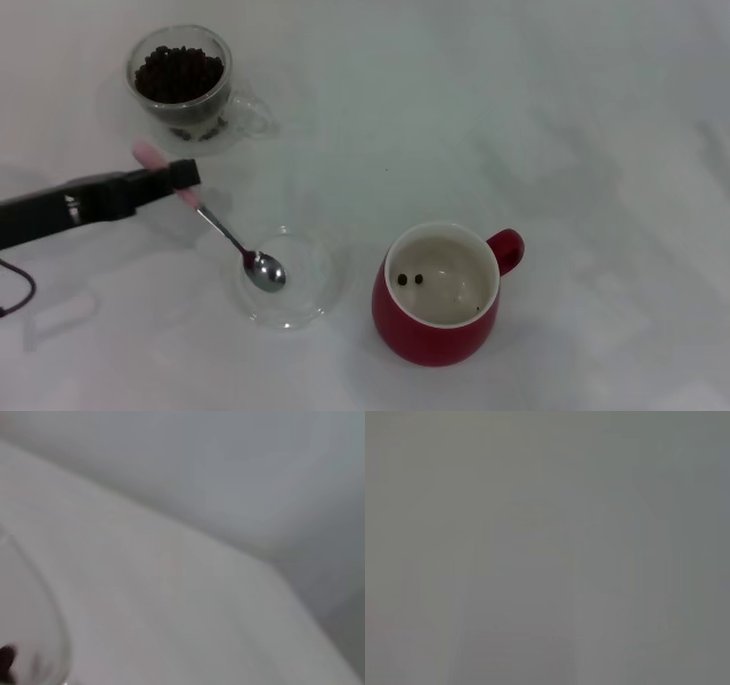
1. Pick the farther one: the spot at pixel (59,444) or the spot at pixel (251,641).
[1] the spot at pixel (59,444)
[2] the spot at pixel (251,641)
[2]
2. Pick the farther one: the spot at pixel (126,474) or the spot at pixel (309,606).
[1] the spot at pixel (309,606)
[2] the spot at pixel (126,474)
[1]
3. Pick the farther one: the spot at pixel (59,584) or the spot at pixel (239,585).
[1] the spot at pixel (59,584)
[2] the spot at pixel (239,585)
[2]
4. Estimate the camera's range to the spot at pixel (361,520).
[1] 973 mm
[2] 2427 mm
[3] 1536 mm
[1]
